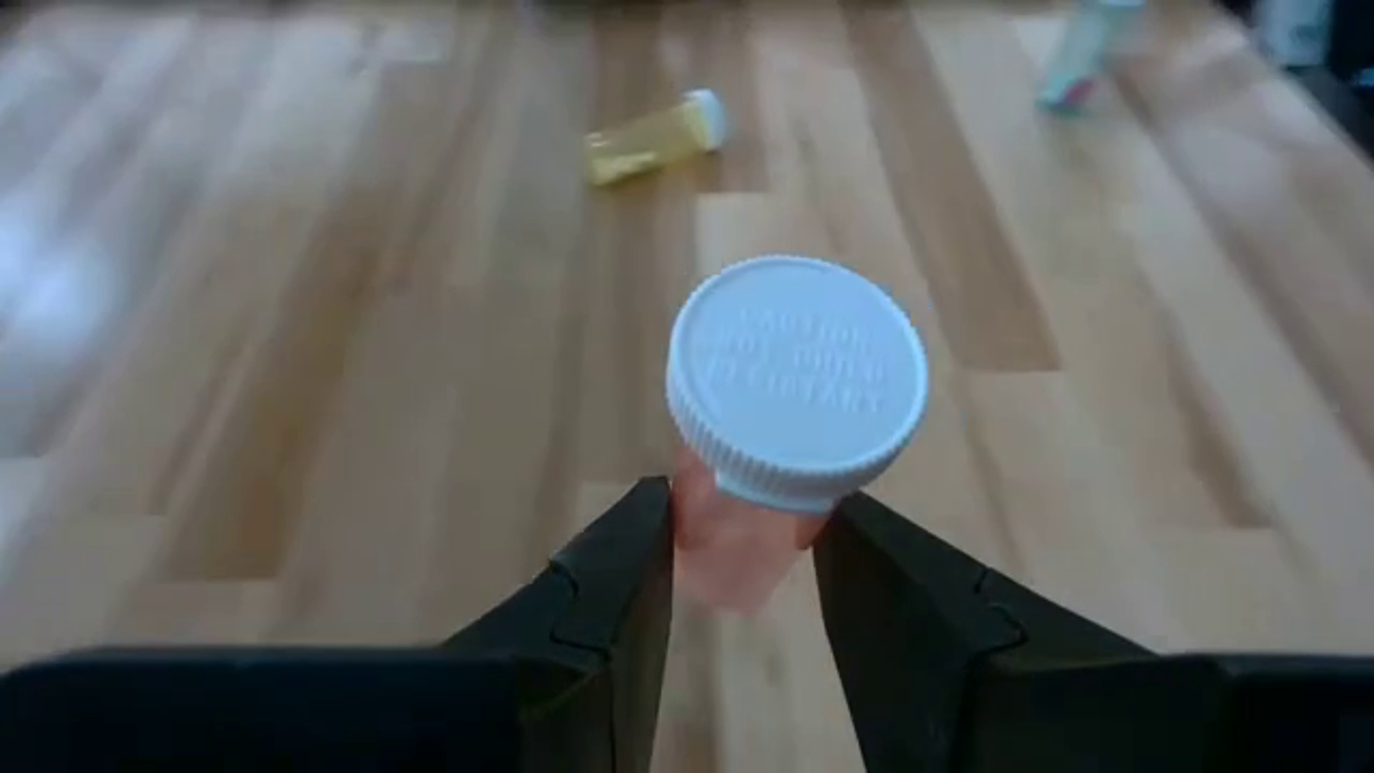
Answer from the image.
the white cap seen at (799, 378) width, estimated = 2.8 cm
